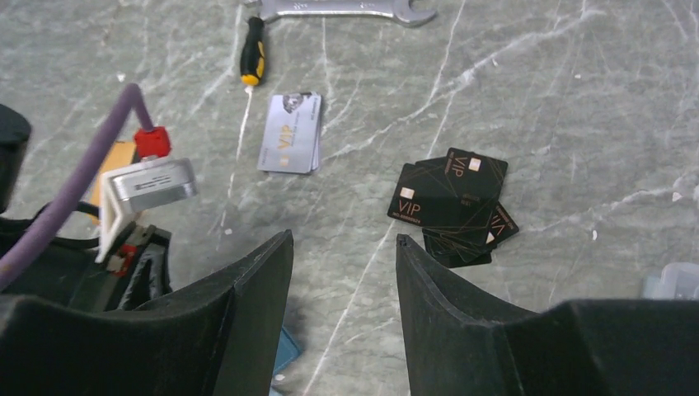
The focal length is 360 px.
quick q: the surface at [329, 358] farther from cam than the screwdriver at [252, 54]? no
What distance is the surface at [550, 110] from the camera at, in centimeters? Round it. ~33 cm
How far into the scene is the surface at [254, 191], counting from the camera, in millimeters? ~361 mm
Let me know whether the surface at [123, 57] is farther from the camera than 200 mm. yes
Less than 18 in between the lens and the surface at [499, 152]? yes
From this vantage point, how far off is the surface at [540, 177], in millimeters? ~318 mm
